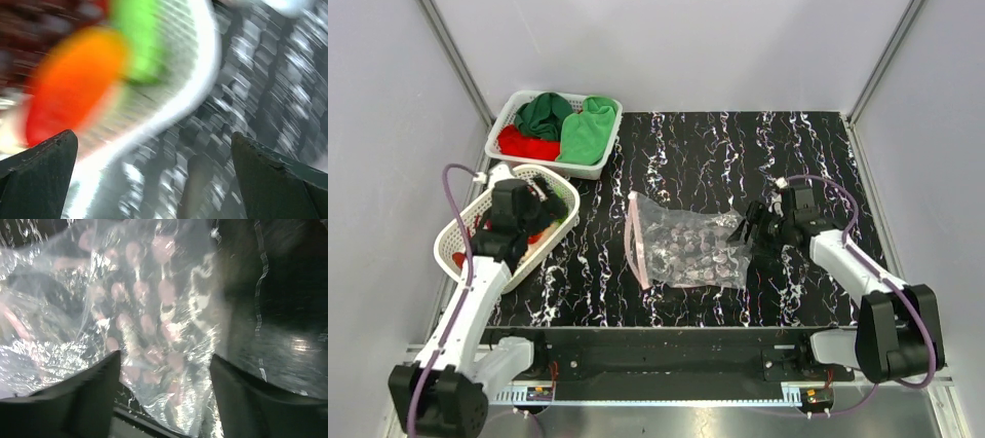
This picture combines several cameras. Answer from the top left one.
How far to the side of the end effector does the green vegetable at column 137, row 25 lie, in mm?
Left by 18 mm
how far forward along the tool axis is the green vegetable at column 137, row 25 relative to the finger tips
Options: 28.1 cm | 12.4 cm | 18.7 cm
12.4 cm
